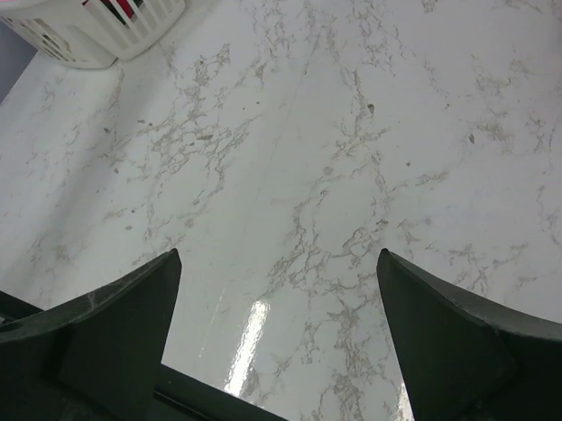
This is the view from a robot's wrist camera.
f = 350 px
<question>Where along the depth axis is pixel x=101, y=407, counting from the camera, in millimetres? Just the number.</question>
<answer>85</answer>
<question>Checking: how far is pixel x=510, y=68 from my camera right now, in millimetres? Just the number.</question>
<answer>442</answer>
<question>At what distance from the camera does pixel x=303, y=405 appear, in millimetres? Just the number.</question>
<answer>351</answer>
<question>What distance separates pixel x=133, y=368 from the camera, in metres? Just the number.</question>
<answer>0.103</answer>
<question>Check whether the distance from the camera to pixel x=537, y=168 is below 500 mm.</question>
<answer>Yes.</answer>
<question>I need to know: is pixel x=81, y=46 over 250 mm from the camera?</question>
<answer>Yes.</answer>
